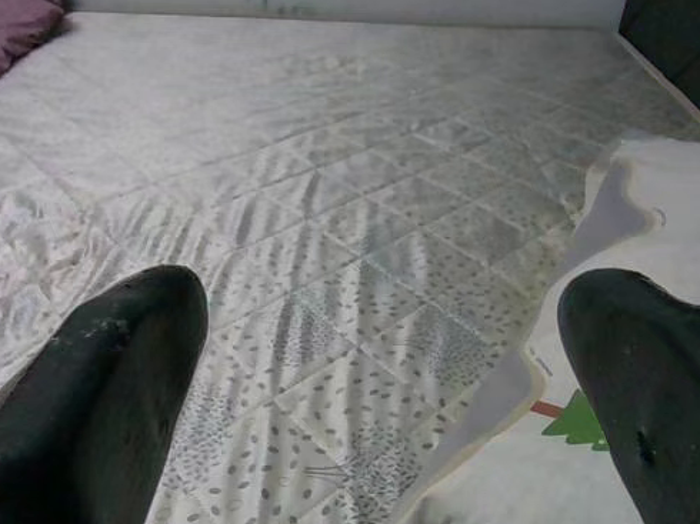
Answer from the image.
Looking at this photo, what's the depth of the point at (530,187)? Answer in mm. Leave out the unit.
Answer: 785
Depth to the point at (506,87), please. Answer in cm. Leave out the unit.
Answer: 103.5
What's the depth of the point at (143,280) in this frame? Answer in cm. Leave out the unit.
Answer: 8.6
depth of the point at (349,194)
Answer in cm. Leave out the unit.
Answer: 75.3
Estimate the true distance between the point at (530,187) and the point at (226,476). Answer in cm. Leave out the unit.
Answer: 55.0
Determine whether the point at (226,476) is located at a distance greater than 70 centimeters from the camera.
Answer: no
